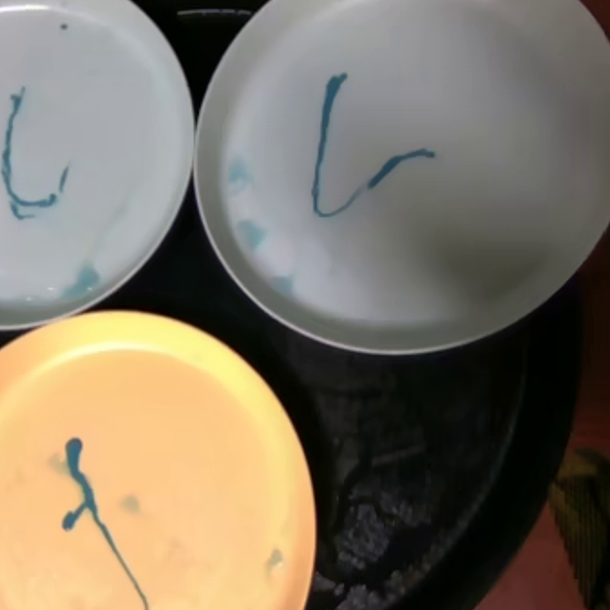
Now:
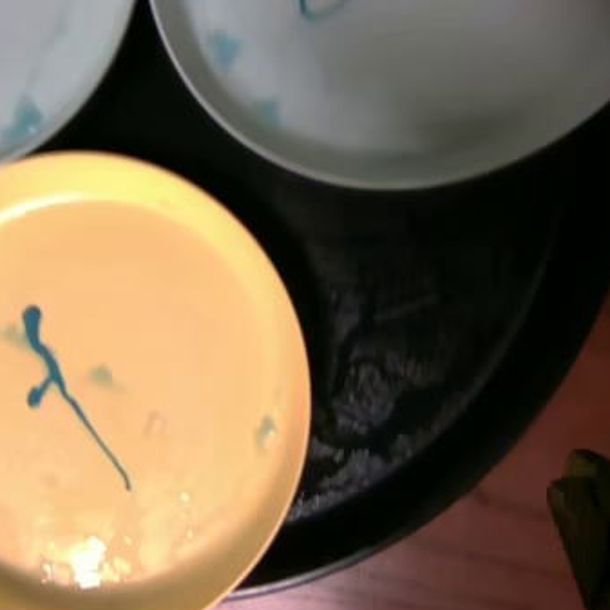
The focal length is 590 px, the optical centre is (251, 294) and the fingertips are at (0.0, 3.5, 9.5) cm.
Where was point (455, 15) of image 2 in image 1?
[437, 219]
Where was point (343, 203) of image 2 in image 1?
[344, 363]
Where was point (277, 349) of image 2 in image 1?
[286, 487]
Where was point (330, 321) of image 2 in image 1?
[333, 464]
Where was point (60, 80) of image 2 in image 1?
[117, 252]
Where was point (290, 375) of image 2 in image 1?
[297, 511]
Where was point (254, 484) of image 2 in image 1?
out of view
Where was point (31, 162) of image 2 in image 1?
[87, 316]
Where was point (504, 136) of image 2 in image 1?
[481, 313]
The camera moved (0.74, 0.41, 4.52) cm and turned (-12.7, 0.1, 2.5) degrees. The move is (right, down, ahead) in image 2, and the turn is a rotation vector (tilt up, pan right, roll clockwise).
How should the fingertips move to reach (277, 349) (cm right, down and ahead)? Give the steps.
In image 1: (286, 487)
Lens distortion: small, but the shift is too small to rely on once the turn is undone
Depth by eye ≈ 22.0 cm
Right of the camera = (x - centre x) * depth / focal length = (277 - 251) * 22.0 / 590 = 1.0 cm
Down from the camera = (y - centre y) * depth / focal length = (349 - 294) * 22.0 / 590 = 2.1 cm
From the fingertips = (right, down, depth) - fingertips = (1.0, 2.1, 22.0) - (0.0, 3.5, 9.5) = (1.0, -1.4, 12.5) cm
Between the fingers? no
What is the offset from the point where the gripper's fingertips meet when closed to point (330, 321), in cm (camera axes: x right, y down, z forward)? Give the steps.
In image 1: (333, 464)
Lens distortion: small
With the camera's turn undone = (333, 464) rotated by (12.7, -0.1, -2.5) degrees = (333, 325)
Parallax in y = 325 - 321 = 4 px, too small to triangulate
Depth by eye ≈ 23.0 cm
Right of the camera = (x - centre x) * depth / focal length = (330 - 251) * 23.0 / 590 = 3.1 cm
Down from the camera = (y - centre y) * depth / focal length = (321 - 294) * 23.0 / 590 = 1.1 cm
From the fingertips = (right, down, depth) - fingertips = (3.1, 1.1, 23.0) - (0.0, 3.5, 9.5) = (3.1, -2.4, 13.5) cm
Between the fingers? no
